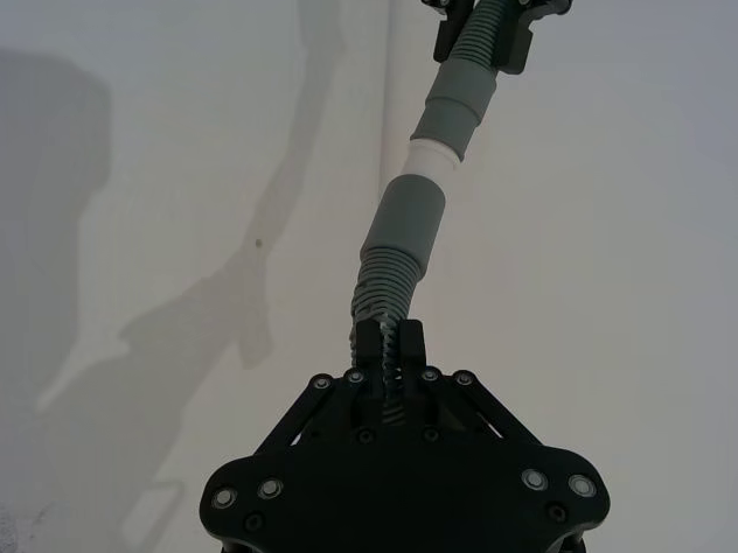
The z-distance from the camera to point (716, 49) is 36 centimetres.
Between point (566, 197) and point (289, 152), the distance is 25 centimetres.
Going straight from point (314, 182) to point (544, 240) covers 22 centimetres.
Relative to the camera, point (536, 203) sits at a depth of 40 centimetres.
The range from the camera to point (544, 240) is 39 centimetres.
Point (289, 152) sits 26 centimetres from the camera.
